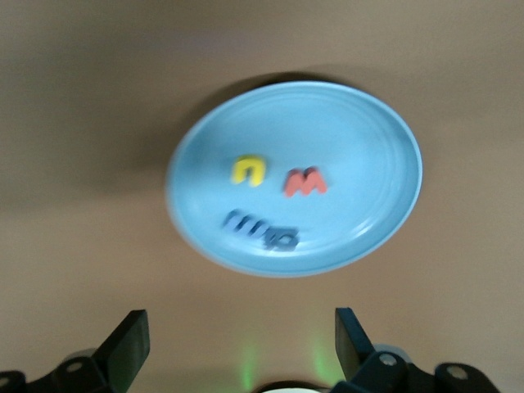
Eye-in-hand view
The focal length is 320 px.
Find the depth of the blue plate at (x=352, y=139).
~242 millimeters
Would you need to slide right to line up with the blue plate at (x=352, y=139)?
yes
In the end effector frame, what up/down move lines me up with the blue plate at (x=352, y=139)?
up 95 millimeters
